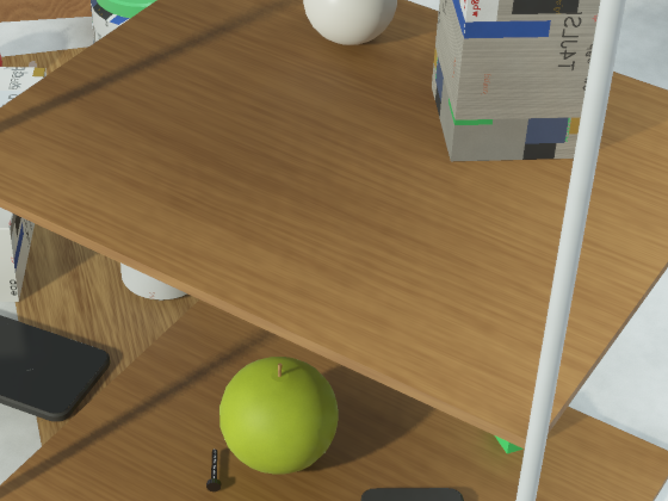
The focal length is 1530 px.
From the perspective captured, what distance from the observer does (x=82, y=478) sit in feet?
3.368

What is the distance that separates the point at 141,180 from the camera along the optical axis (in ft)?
2.695

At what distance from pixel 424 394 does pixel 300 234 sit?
0.128 metres

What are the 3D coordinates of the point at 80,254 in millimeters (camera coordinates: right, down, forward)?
(-201, 3, 1215)

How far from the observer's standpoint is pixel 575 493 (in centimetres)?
103.3

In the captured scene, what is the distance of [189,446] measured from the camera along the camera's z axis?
3.454ft

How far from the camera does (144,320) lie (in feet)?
3.802

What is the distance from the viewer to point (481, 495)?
3.375 feet

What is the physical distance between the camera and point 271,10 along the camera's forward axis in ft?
3.159

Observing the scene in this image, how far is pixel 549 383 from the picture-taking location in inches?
25.73

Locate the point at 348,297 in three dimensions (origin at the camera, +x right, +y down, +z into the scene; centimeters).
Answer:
(0.7, 2.3, 75.5)

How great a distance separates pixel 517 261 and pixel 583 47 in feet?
0.397

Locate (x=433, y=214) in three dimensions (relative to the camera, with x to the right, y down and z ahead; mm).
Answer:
(53, -19, 809)

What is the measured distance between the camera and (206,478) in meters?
1.031
